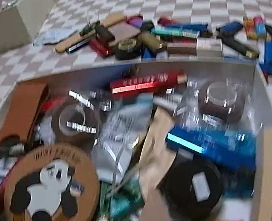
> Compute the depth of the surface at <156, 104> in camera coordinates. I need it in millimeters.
I'd say 239 mm.
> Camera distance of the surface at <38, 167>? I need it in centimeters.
Somewhere near 20.5 cm.
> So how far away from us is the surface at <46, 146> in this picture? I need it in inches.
Its depth is about 8.6 in.
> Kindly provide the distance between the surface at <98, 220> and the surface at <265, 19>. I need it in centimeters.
Roughly 48.6 cm in a straight line.
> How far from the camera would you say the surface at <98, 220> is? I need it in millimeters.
The camera is 175 mm from the surface at <98, 220>.
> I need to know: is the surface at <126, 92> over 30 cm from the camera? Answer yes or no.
No.
